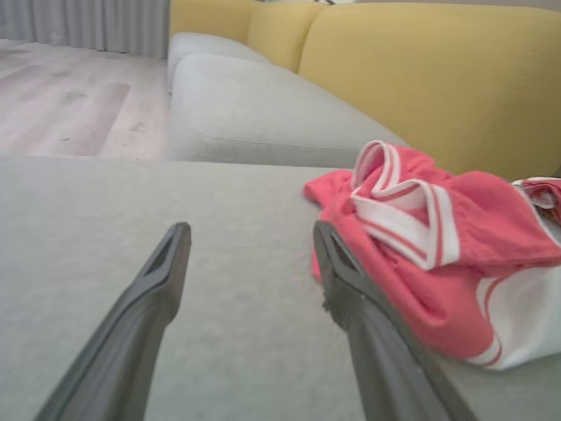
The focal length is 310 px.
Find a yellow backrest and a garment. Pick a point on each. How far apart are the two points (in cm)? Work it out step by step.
Yellow backrest: pixel (482, 78), depth ≈ 63.7 cm
Garment: pixel (451, 242), depth ≈ 17.2 cm
Offset in the image plane ≈ 47.9 cm
Depth offset = 63.7 − 17.2 = 46.5 cm
Distance = √(offset in the image plane² + depth offset²) = √(47.9² + 46.5²) = 66.8 cm
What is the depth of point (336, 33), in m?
1.236
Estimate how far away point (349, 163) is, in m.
0.656
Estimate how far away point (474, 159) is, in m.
0.672
